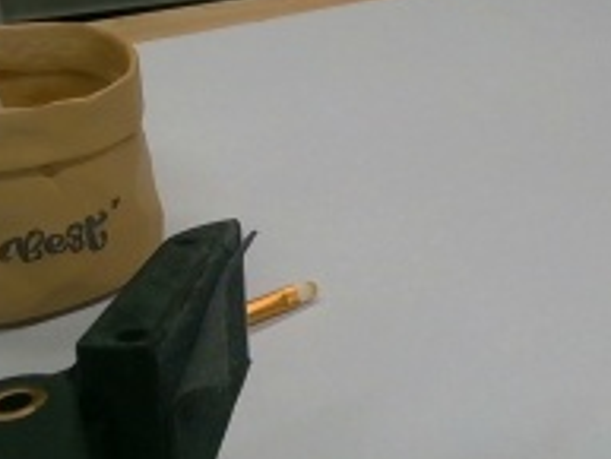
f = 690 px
I'd like the distance from the camera to the surface at column 49, row 238. Answer: 22.1 centimeters
Given the surface at column 30, row 248 and the surface at column 226, row 87, return the one farther from the camera. Answer: the surface at column 226, row 87
Where along the depth axis is the surface at column 239, row 175, counting from the camera? Answer: 31.6 centimeters
What depth does the camera see the surface at column 375, row 362 at? Answer: 22.5 centimeters
